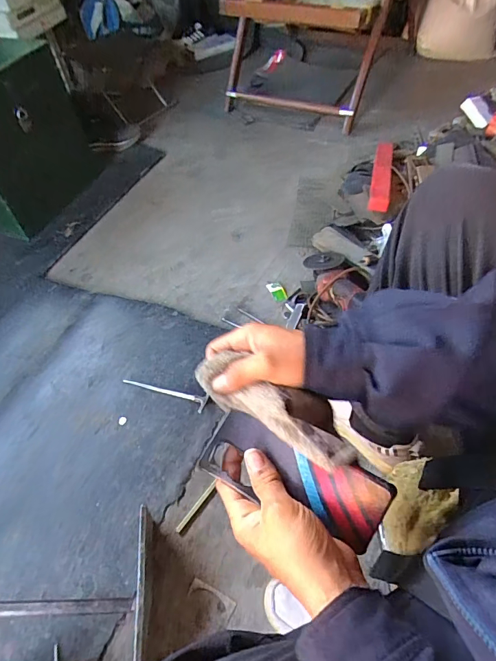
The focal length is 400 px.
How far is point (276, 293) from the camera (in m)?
0.969
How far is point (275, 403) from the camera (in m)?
0.344
